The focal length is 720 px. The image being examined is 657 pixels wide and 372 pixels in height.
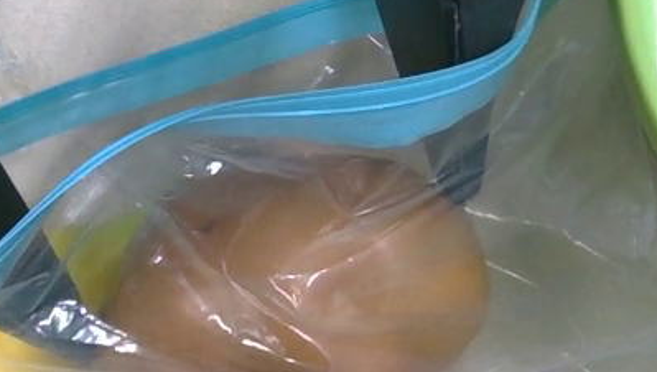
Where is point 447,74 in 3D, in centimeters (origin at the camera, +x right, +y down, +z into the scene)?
(1.9, -1.8, 11.8)

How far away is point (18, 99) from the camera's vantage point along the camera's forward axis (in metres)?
0.216

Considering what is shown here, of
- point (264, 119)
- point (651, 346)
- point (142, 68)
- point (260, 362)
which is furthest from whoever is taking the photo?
point (142, 68)

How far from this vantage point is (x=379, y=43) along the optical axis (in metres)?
0.198

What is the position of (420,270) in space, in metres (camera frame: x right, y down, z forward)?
(0.018, 0.017, 0.145)

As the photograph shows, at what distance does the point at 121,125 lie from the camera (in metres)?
0.207

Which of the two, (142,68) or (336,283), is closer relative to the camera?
(336,283)

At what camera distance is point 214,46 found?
0.195m

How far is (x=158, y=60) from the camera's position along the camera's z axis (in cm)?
19.9

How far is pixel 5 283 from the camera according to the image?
12.2 centimetres

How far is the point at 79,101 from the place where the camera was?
0.658 ft

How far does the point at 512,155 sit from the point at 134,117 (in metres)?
0.106

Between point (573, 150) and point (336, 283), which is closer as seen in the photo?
point (336, 283)

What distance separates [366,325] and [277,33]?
0.084m

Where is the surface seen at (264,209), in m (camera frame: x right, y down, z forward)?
(-0.012, 0.005, 0.137)

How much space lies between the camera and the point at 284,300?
13.6 centimetres

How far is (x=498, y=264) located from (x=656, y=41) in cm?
8.3

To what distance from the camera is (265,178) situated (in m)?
0.137

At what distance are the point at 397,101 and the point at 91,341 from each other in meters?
0.079

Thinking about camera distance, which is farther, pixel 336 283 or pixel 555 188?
pixel 555 188

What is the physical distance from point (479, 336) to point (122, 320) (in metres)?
0.089

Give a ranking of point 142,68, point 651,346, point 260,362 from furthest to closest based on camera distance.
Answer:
point 142,68
point 651,346
point 260,362
